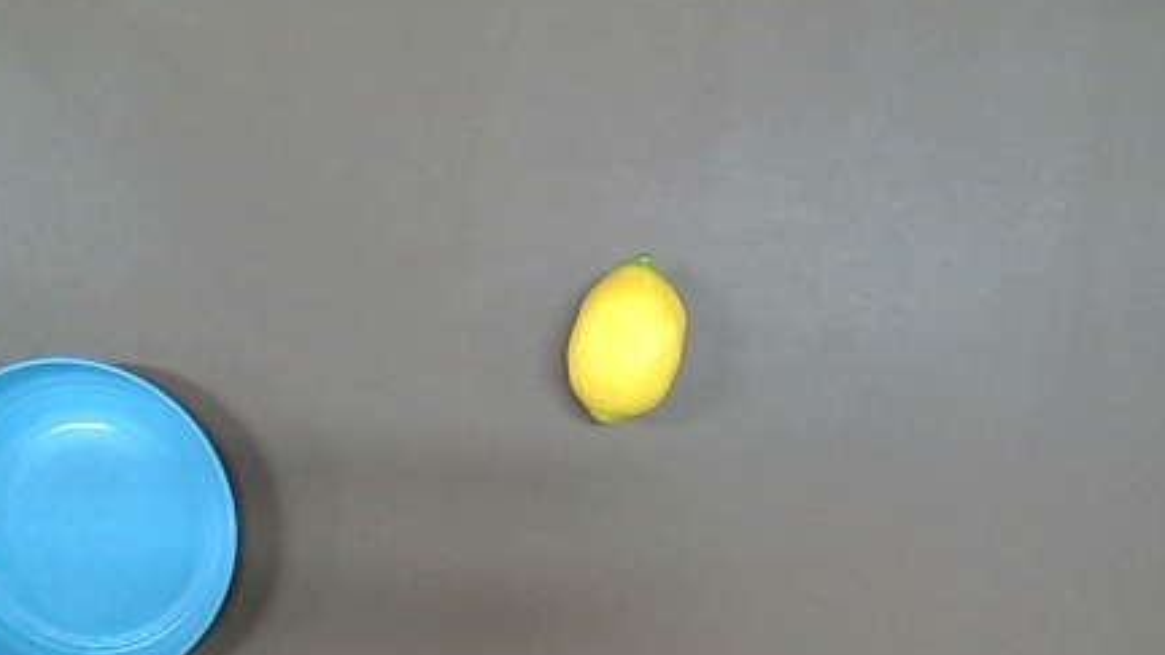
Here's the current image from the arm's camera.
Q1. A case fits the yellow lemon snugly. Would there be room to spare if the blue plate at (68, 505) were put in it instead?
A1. no

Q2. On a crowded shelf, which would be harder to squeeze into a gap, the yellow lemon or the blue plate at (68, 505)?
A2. the blue plate

